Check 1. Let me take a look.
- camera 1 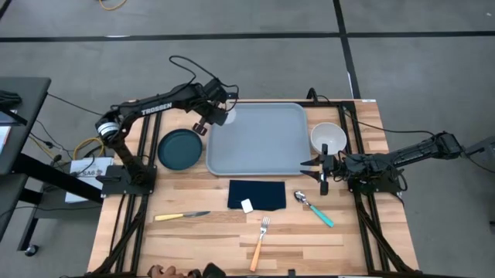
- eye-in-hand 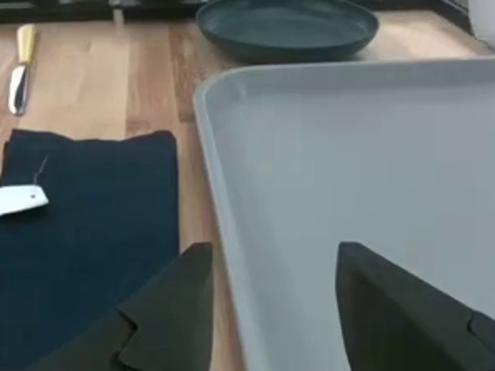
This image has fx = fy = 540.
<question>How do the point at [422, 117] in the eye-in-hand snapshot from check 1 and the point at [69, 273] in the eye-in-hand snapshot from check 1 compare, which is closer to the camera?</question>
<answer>The point at [69, 273] in the eye-in-hand snapshot from check 1</answer>
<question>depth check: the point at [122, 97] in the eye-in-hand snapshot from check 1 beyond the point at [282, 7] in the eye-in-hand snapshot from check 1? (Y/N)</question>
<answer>N</answer>
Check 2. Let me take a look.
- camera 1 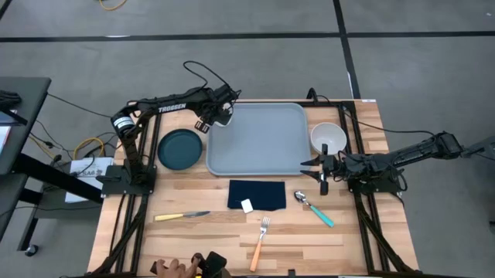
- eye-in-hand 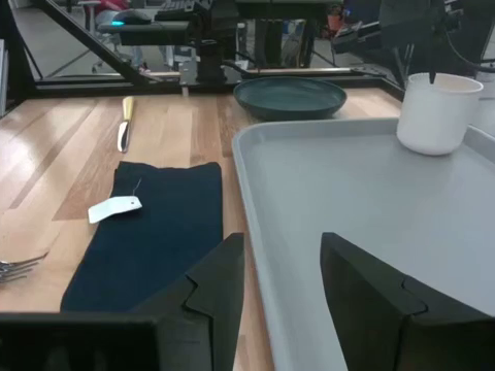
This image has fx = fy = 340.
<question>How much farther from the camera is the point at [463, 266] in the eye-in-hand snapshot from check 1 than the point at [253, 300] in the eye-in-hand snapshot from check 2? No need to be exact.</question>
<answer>2 inches</answer>
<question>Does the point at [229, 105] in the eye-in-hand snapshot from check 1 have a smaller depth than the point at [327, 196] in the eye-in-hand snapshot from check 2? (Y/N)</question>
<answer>N</answer>
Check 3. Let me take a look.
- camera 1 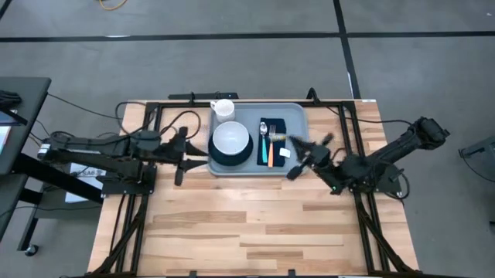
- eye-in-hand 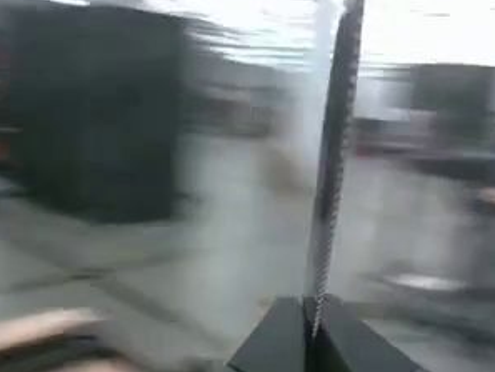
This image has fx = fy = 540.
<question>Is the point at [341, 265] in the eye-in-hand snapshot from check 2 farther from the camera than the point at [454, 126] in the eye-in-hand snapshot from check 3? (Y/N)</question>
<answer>N</answer>
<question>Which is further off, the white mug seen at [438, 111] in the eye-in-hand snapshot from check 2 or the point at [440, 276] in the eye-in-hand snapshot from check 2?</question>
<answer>The white mug seen at [438, 111] in the eye-in-hand snapshot from check 2</answer>
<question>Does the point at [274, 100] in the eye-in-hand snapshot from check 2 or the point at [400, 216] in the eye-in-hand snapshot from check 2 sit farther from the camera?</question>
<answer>The point at [274, 100] in the eye-in-hand snapshot from check 2</answer>
